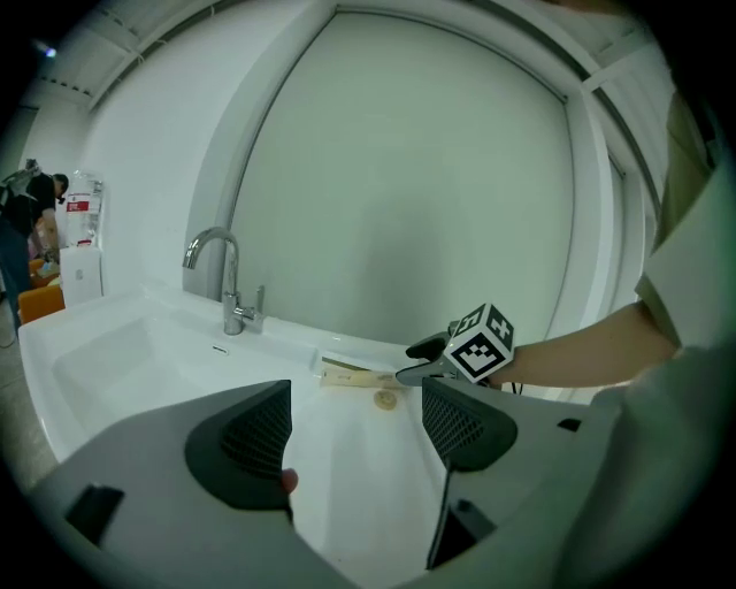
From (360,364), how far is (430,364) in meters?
0.208

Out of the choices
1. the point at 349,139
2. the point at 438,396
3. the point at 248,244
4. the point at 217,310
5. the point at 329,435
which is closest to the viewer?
the point at 438,396

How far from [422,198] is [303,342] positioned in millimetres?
560

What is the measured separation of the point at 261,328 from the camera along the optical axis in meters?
0.420

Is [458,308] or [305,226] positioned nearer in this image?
[305,226]

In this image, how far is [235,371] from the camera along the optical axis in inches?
12.84

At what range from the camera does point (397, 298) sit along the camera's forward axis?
0.572 metres

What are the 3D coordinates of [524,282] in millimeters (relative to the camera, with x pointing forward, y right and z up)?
(575, 654, 53)

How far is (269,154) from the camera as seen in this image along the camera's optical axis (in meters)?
0.453

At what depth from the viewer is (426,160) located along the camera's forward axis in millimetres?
473

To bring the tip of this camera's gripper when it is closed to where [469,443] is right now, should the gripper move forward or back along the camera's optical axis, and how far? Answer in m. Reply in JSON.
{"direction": "back", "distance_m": 0.061}

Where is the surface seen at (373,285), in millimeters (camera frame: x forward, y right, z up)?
(561, 20, 31)

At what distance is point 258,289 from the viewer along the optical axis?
1.170 ft

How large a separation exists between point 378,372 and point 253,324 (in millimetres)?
324

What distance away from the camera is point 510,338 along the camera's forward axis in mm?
186

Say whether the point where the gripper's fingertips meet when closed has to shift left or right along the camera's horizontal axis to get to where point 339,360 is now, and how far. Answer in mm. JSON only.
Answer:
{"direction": "left", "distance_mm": 75}

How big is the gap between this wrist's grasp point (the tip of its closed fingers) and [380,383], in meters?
0.297

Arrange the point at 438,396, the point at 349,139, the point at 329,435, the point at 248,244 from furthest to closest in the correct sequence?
the point at 248,244
the point at 349,139
the point at 329,435
the point at 438,396

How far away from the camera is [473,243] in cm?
53.6

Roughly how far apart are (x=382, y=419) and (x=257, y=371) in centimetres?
28.7

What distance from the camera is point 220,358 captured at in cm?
32.6

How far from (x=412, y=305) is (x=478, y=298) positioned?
262mm

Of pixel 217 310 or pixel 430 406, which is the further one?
pixel 217 310

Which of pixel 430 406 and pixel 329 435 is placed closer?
pixel 430 406

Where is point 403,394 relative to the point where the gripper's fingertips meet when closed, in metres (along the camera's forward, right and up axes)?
(0.244, 0.072, -0.167)

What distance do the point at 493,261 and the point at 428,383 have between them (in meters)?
0.660

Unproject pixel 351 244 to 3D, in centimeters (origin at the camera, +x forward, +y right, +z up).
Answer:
(53.1, -4.9, 15.9)
